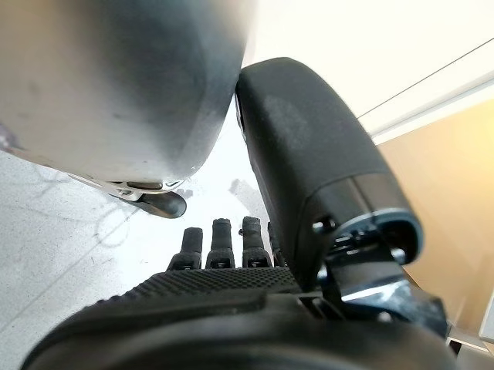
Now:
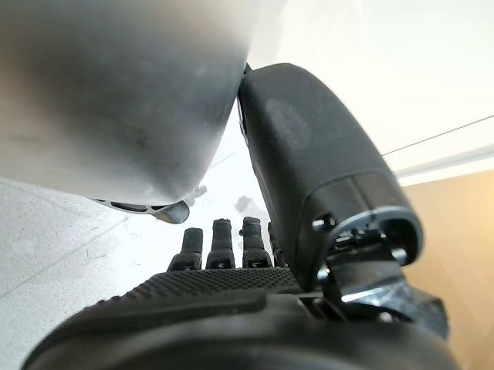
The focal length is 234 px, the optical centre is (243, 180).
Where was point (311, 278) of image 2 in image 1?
on the gripper
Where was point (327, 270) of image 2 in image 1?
on the gripper
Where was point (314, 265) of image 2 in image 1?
on the gripper
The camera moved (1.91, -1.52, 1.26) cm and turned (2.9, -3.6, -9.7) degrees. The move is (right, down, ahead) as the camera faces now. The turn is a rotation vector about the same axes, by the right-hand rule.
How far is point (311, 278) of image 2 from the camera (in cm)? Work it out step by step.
Match in image 1: it moves with the camera, so can't triangulate
Depth ≈ 5.6 cm
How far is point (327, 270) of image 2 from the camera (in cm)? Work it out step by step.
Match in image 1: it moves with the camera, so can't triangulate
Depth ≈ 5.4 cm
